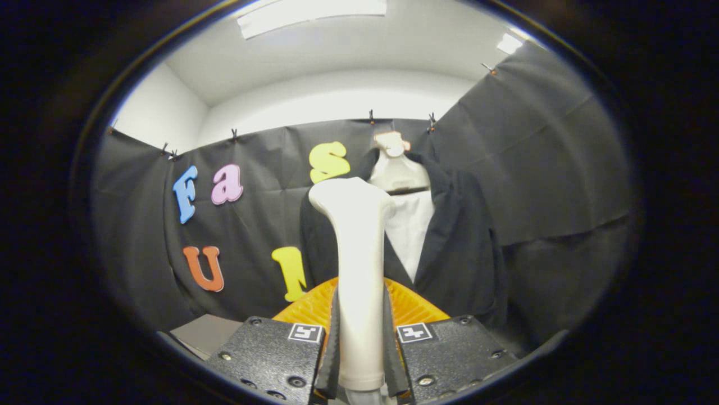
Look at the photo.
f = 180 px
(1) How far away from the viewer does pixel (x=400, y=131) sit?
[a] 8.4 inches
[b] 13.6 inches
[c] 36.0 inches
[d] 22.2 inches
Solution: c
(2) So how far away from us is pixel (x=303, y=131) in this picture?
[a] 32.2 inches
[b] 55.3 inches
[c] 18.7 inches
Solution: a
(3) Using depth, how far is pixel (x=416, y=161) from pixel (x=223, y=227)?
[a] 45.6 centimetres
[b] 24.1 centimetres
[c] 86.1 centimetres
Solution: c
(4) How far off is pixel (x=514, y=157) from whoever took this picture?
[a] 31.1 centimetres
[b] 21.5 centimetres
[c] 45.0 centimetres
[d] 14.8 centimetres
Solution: c
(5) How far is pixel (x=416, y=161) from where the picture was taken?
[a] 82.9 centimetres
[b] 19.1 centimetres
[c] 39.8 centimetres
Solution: c
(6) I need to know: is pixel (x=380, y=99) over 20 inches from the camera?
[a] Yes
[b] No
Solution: a
